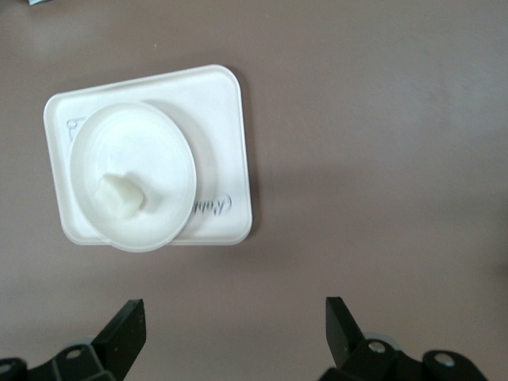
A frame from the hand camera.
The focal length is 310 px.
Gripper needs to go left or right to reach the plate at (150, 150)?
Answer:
left
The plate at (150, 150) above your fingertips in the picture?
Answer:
yes
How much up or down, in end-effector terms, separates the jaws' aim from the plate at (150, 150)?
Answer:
up: 8.6 centimeters
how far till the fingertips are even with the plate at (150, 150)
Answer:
27.0 centimeters
